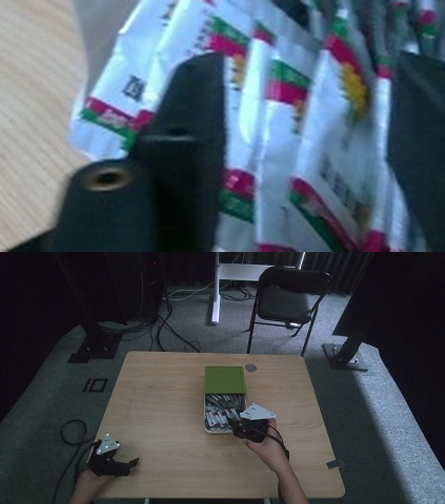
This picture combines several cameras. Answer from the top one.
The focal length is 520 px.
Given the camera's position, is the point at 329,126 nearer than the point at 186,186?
No

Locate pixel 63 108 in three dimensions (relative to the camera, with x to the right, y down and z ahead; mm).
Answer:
(-78, -9, 260)

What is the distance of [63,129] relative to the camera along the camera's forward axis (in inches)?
9.95

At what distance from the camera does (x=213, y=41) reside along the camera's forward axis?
0.17 metres

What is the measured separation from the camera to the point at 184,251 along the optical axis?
0.263ft

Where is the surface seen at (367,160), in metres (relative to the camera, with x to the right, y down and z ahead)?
(0.043, 0.010, 0.153)

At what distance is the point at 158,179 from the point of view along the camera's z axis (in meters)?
0.08

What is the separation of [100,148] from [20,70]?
0.13 m

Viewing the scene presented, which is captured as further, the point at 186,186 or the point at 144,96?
the point at 144,96

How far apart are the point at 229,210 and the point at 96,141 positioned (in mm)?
46

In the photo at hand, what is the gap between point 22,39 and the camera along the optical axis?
287 mm

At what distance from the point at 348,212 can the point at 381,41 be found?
0.183ft

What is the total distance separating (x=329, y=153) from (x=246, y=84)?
0.04 m

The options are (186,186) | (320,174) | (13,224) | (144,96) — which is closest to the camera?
(186,186)

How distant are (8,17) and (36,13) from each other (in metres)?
0.01

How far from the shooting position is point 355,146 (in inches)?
6.08

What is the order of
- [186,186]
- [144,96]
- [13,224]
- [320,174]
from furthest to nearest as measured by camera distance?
[13,224] > [144,96] > [320,174] > [186,186]

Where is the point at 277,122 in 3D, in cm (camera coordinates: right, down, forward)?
(1.7, -0.1, 16.1)

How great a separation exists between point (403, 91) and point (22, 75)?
225 millimetres

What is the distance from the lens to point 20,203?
0.758 ft

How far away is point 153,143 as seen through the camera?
75 mm

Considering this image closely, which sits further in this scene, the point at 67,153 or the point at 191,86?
the point at 67,153

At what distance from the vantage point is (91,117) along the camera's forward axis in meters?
0.16
